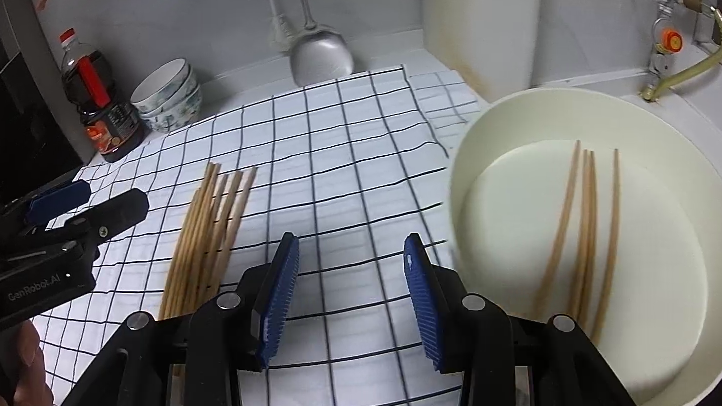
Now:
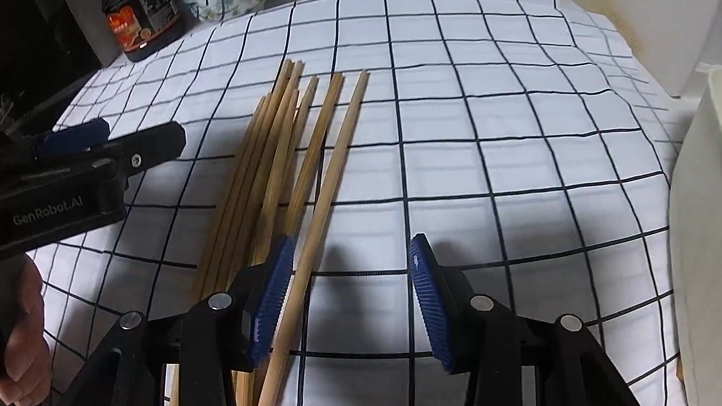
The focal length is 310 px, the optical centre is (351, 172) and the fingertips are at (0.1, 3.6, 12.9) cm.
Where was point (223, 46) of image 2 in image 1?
[171, 153]
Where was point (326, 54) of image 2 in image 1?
[234, 156]
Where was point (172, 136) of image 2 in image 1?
[134, 206]
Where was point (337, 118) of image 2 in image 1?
[236, 201]
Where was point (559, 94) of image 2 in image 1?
[381, 157]
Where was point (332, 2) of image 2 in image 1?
[239, 113]
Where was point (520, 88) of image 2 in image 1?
[351, 160]
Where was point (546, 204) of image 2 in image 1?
[352, 235]
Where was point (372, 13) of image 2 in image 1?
[264, 119]
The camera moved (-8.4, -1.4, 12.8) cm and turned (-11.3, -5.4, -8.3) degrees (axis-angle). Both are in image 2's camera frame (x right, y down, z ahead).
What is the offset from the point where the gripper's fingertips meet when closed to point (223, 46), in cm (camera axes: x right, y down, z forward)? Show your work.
In image 1: (171, 153)
Lens distortion: too large to triangulate
Depth ≈ 28.2 cm
Right of the camera ≈ -13.2 cm
Down from the camera ≈ -13.1 cm
From the fingertips = (right, down, depth) - fingertips = (-13.2, -13.1, 28.2) - (0.1, 3.6, 12.9) = (-13.3, -16.7, 15.3) cm
Would the fingertips close on that exact spot? no
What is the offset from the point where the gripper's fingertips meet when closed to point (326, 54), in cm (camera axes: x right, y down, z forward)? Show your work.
In image 1: (234, 156)
Lens distortion: too large to triangulate
Depth ≈ 25.1 cm
Right of the camera ≈ -2.1 cm
Down from the camera ≈ -10.1 cm
From the fingertips = (right, down, depth) - fingertips = (-2.1, -10.1, 25.1) - (0.1, 3.6, 12.9) = (-2.2, -13.7, 12.2) cm
Would the fingertips close on that exact spot? no
